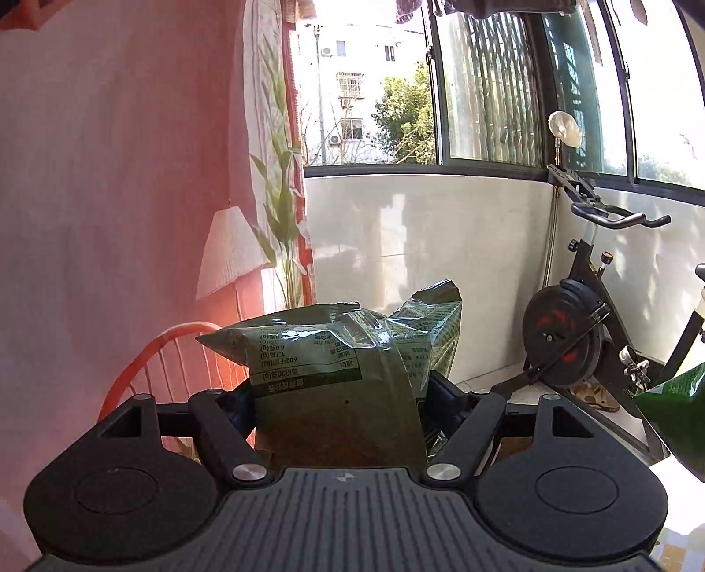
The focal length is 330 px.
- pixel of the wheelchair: Wheelchair not found.
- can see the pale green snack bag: Yes.
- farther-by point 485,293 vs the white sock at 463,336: Not in the image.
